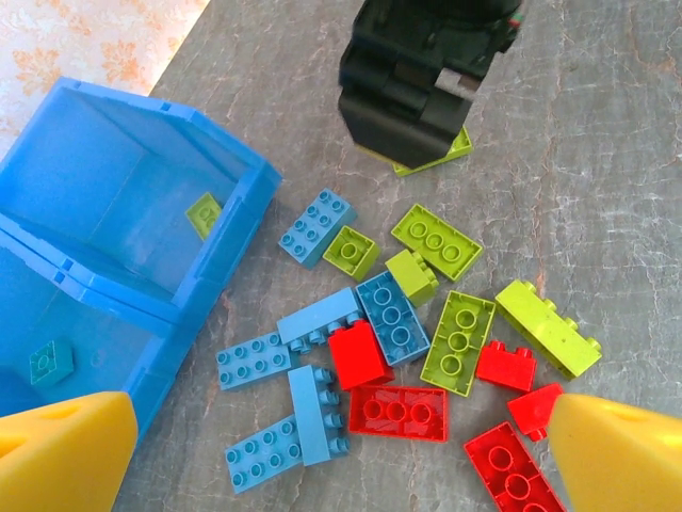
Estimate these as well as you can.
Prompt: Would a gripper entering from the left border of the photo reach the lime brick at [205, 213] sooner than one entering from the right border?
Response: yes

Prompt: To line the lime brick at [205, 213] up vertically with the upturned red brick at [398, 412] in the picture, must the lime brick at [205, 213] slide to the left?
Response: no

